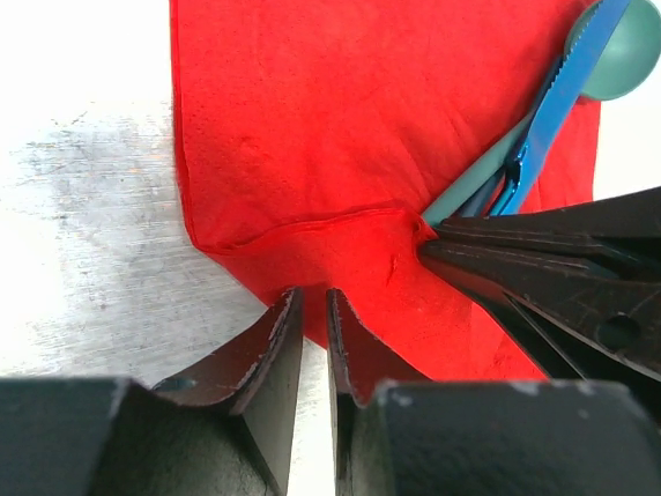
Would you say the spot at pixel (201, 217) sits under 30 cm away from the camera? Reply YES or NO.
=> YES
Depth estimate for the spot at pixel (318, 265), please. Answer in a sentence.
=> The picture puts the spot at pixel (318, 265) at a depth of 15.4 cm.
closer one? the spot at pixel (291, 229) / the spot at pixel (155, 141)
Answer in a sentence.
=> In the depth comparison of the spot at pixel (291, 229) and the spot at pixel (155, 141), the closer one is the spot at pixel (155, 141).
